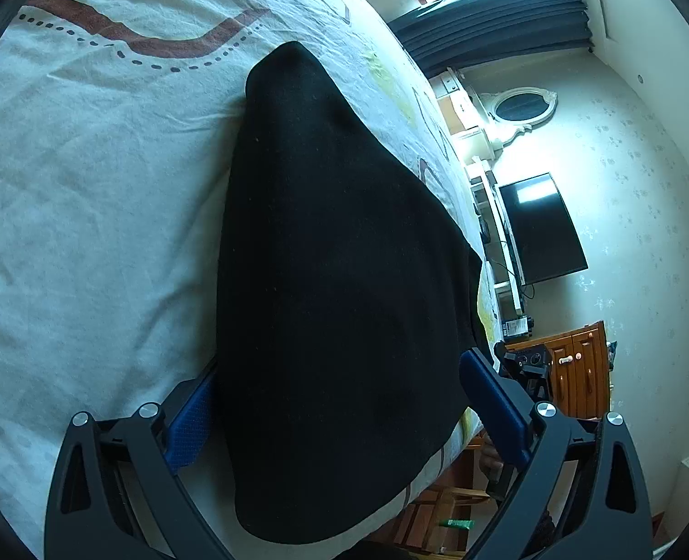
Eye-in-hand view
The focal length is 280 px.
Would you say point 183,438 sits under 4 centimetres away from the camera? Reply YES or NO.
NO.
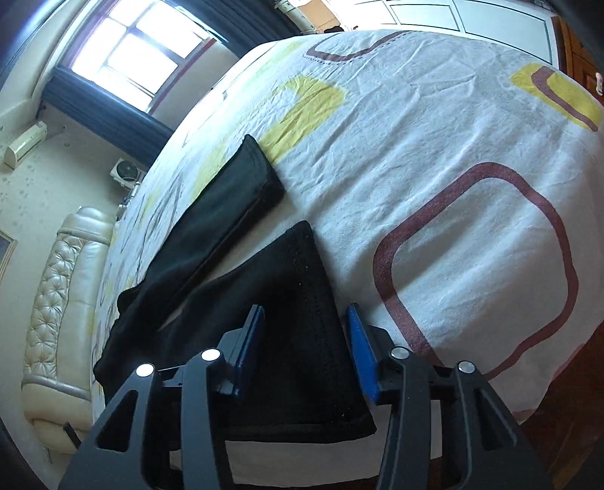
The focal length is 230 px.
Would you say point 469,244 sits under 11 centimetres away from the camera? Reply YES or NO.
YES.
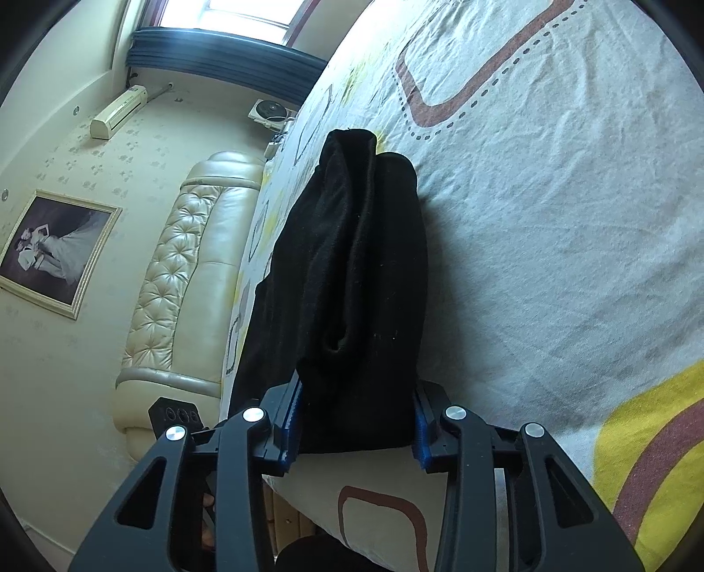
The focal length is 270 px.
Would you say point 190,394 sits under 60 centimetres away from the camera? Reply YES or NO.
NO.
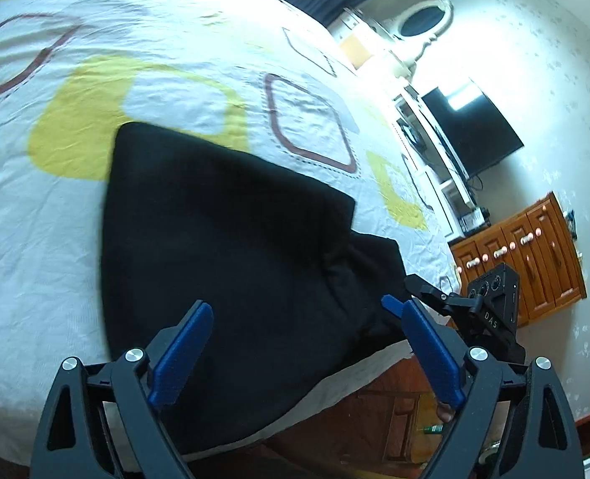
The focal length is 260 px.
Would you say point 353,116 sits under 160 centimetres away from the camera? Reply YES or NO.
YES.
